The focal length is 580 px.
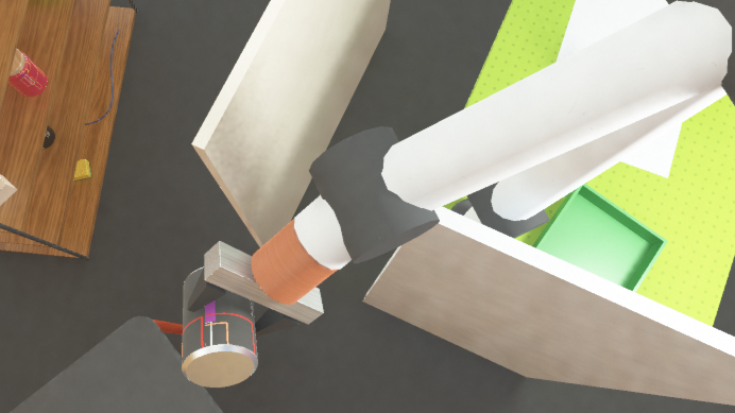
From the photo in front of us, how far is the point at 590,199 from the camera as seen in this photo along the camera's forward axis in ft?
3.414

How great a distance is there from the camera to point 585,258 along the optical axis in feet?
3.356

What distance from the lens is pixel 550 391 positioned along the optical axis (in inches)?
70.72

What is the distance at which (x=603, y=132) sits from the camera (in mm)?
430

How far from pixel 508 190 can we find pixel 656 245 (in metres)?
0.429

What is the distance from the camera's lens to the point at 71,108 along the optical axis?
169.1 cm

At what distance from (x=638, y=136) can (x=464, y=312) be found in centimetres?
71.5

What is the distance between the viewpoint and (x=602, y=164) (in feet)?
1.900

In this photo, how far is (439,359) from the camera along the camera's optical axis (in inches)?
70.73

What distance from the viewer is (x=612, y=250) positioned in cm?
103.0

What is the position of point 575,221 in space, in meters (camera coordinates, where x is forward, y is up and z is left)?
(1.038, -0.027, -0.367)

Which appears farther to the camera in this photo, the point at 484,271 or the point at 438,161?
the point at 484,271

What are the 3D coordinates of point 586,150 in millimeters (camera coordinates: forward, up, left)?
(571, 54, -212)

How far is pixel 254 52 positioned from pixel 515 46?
518mm

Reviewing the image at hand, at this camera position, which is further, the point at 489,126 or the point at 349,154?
the point at 349,154

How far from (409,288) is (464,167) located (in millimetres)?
763

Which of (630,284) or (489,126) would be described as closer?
(489,126)
